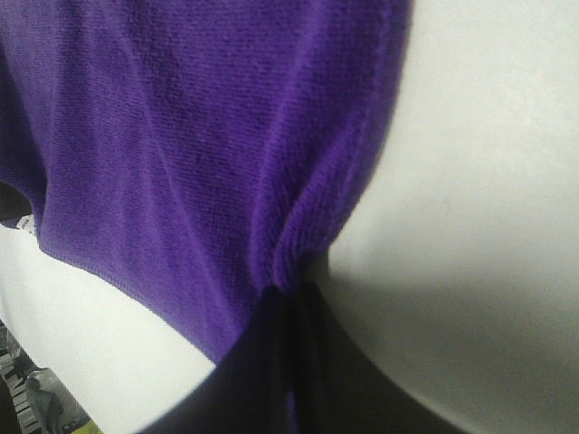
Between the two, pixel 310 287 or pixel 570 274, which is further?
pixel 310 287

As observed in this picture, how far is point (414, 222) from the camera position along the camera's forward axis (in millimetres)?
83

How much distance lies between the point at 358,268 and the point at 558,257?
0.037m

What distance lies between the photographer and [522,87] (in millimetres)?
65

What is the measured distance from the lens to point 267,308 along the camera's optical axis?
0.101 m

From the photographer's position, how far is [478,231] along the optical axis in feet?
0.249

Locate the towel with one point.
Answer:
(182,136)

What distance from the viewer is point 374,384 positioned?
0.242ft

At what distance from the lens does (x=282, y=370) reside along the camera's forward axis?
0.089m

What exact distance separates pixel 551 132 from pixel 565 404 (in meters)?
0.046

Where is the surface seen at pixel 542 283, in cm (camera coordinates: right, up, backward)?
(4.0, -1.3, -7.2)

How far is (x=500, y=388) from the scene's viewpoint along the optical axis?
0.082 metres

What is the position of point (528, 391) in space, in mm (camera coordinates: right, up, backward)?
(41, -33, -79)

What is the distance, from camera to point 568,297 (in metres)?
0.070

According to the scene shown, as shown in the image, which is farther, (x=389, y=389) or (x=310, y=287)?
(x=310, y=287)

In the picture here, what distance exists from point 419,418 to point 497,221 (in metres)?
0.032

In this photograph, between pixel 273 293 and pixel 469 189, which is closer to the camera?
pixel 469 189
